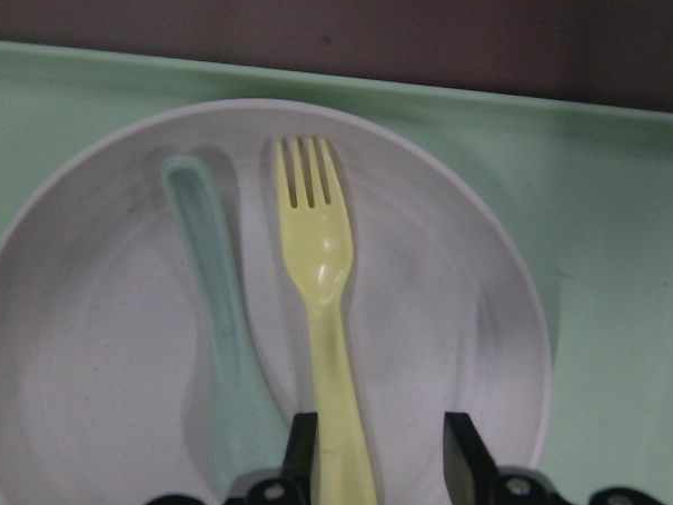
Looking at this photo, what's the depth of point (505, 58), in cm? 18.7
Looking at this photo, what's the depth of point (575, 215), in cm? 19.6
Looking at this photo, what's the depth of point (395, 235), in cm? 19.0
